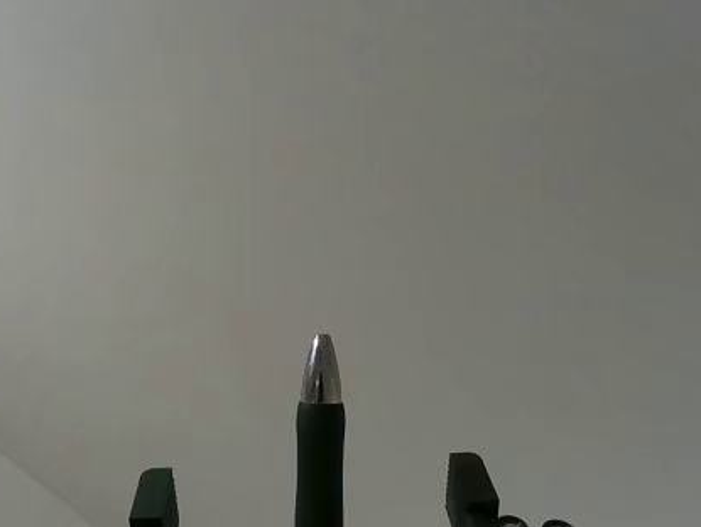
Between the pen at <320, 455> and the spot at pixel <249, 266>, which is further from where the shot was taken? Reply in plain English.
Looking at the spot at pixel <249, 266> and the pen at <320, 455>, the one further back is the spot at pixel <249, 266>.
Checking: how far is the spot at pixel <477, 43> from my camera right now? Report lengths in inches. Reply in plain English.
The estimated depth of the spot at pixel <477, 43> from the camera is 10.3 in.
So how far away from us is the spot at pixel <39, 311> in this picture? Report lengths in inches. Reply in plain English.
The spot at pixel <39, 311> sits 20.6 in from the camera.
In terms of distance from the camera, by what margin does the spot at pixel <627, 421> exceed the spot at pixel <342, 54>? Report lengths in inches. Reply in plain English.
Relative to the spot at pixel <342, 54>, the spot at pixel <627, 421> is further back by 2.5 in.
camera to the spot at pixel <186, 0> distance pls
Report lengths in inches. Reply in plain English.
The spot at pixel <186, 0> sits 11.7 in from the camera.
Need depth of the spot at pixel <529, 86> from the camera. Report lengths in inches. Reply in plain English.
The spot at pixel <529, 86> is at a depth of 10.4 in.
